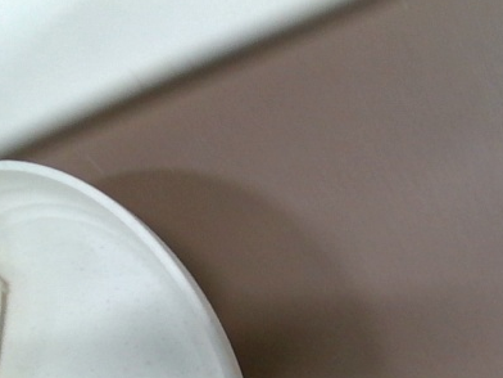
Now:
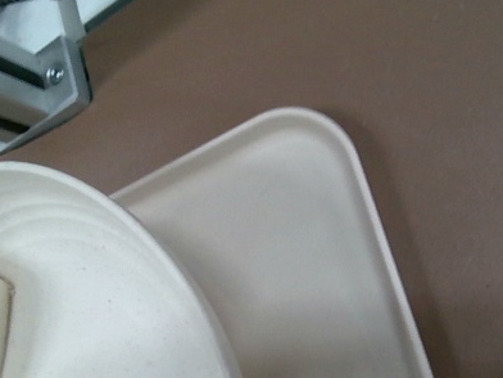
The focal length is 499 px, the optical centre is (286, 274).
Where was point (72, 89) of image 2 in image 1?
out of view
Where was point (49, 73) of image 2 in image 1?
out of view
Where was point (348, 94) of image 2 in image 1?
out of view
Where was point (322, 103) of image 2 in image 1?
out of view
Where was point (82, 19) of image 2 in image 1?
out of view
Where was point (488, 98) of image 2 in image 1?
out of view
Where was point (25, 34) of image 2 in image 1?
out of view
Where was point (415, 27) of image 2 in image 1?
out of view
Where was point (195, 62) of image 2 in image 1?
out of view
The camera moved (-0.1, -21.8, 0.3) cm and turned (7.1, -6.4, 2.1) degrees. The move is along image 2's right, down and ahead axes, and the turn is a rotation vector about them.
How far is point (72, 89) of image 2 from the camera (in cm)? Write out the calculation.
In image 1: out of view, so can't triangulate
Estimated depth ~ 25.7 cm
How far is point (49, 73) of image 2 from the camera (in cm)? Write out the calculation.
In image 1: out of view, so can't triangulate
Estimated depth ~ 26.3 cm
